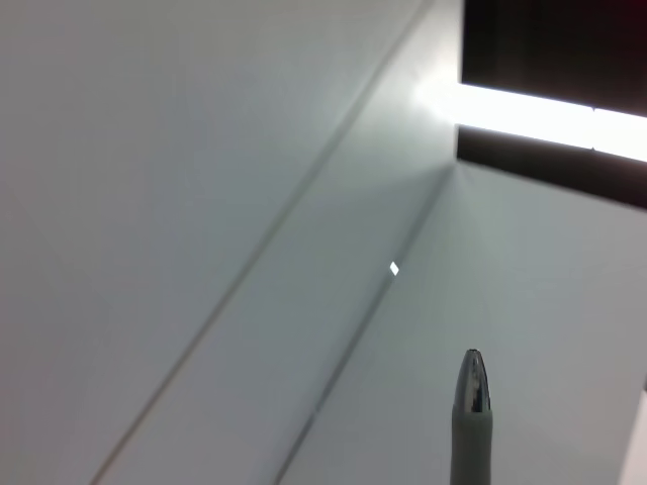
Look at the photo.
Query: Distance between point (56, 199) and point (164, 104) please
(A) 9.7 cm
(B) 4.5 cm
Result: A
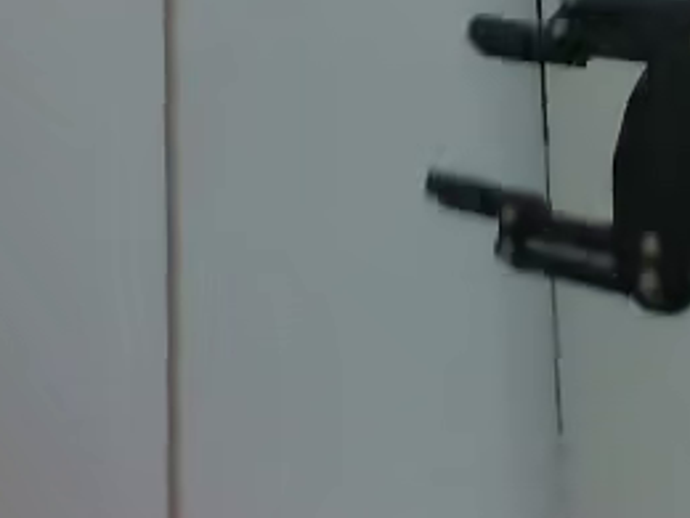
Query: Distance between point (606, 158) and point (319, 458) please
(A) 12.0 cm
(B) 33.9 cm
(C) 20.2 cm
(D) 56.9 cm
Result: B
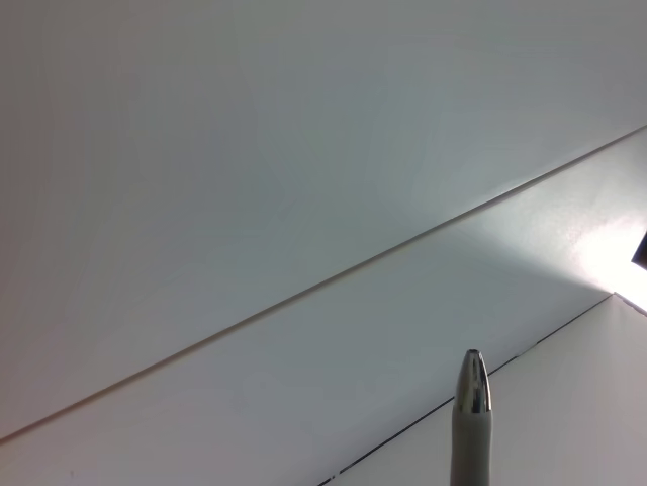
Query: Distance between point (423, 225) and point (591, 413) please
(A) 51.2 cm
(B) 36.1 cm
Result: A
